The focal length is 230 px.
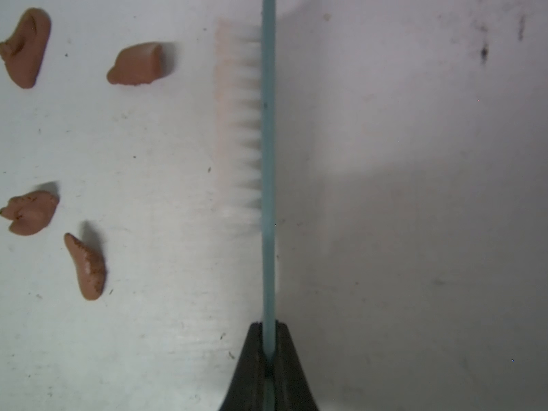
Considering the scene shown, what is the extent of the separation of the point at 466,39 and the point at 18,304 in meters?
0.235

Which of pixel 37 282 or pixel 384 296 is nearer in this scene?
pixel 384 296

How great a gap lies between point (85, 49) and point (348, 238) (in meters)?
0.148

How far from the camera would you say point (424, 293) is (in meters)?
0.092

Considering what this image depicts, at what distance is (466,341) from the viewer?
3.56 inches

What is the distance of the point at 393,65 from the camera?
91 mm

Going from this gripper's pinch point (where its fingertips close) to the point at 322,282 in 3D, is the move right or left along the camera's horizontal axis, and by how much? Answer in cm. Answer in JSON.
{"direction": "right", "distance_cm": 2.4}

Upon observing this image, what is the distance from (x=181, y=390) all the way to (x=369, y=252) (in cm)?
10.3

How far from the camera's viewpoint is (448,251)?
0.298ft

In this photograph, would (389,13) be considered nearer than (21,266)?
Yes

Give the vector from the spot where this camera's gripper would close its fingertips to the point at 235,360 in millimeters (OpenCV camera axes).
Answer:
(-13, 14, 7)

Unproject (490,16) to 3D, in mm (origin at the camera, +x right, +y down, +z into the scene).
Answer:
(79, -64, 88)

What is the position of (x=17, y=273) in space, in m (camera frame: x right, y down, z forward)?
(-0.137, 0.034, 0.115)

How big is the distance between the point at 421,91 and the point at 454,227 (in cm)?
5.0

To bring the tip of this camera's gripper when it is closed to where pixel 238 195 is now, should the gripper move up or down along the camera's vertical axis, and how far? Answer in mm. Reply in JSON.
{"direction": "up", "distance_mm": 54}

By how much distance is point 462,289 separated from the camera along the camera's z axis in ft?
0.297

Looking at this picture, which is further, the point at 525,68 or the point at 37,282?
the point at 37,282

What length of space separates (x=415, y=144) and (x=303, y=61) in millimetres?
54

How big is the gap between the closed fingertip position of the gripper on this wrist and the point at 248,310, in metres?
0.012

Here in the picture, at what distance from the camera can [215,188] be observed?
0.100m

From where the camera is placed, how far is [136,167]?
10.5cm

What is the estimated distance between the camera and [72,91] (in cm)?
10.8

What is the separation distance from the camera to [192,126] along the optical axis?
10.1cm

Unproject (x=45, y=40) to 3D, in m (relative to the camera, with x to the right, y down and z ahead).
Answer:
(-0.115, -0.077, 0.109)

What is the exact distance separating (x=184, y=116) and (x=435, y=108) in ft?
0.332
